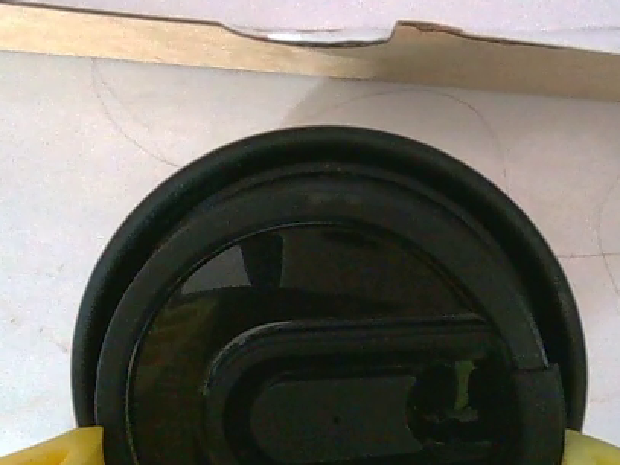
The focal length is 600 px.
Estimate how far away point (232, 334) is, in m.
0.09
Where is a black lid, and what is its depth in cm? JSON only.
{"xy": [331, 366], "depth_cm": 9.1}
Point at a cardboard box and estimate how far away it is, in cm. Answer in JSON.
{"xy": [419, 54], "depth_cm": 12.3}
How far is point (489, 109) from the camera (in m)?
0.16
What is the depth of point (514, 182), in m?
0.16
